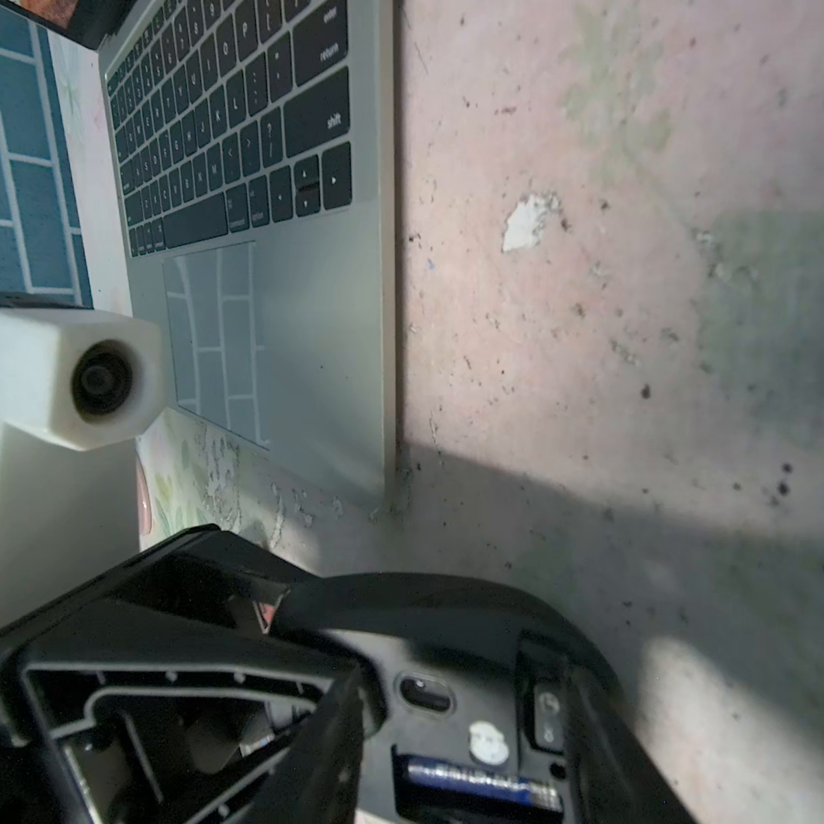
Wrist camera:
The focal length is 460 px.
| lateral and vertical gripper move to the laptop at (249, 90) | Left: 3.1 inches / up: 4.6 inches |
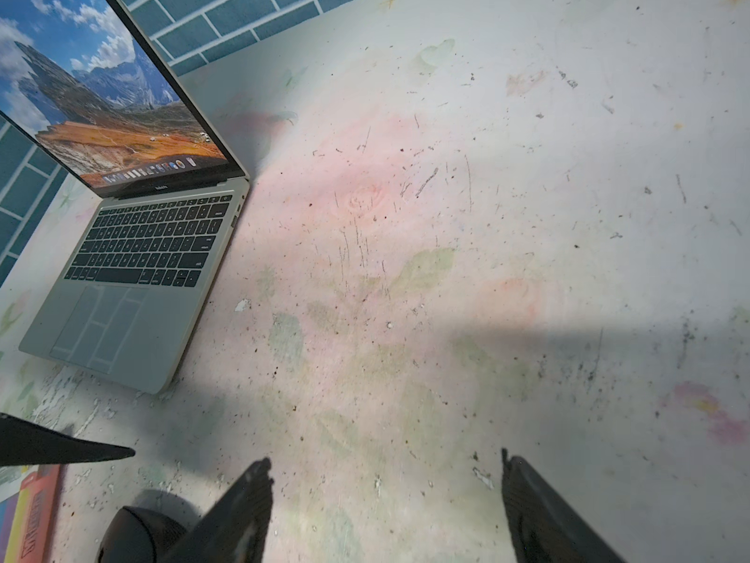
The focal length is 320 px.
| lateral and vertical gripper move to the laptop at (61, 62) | Left: 11.3 inches / up: 5.1 inches |
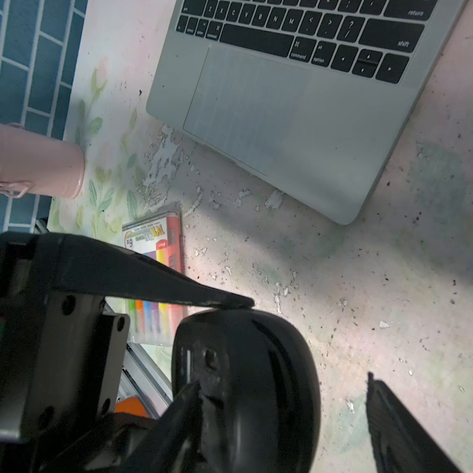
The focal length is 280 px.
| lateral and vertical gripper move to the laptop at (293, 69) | Right: 0.5 inches / up: 3.9 inches |
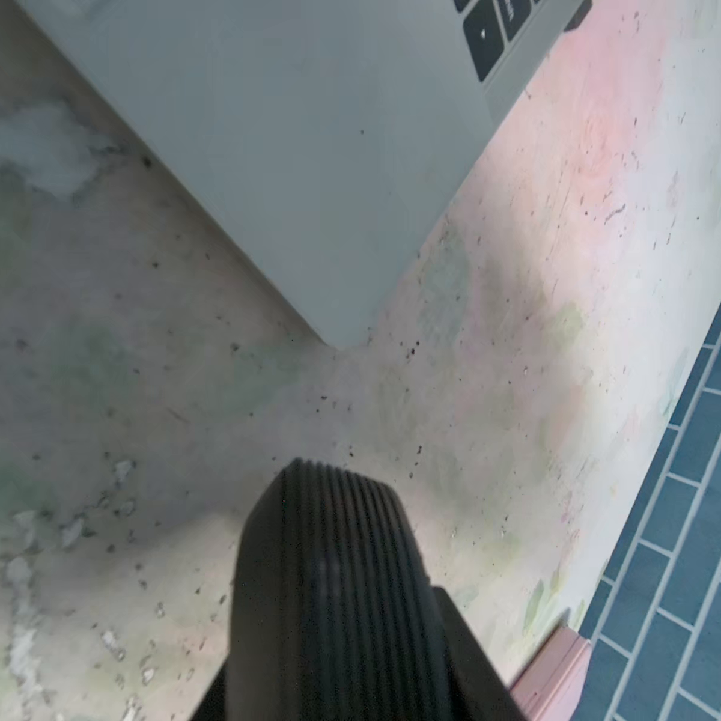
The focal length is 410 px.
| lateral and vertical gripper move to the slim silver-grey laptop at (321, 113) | Left: 0.3 inches / up: 3.8 inches |
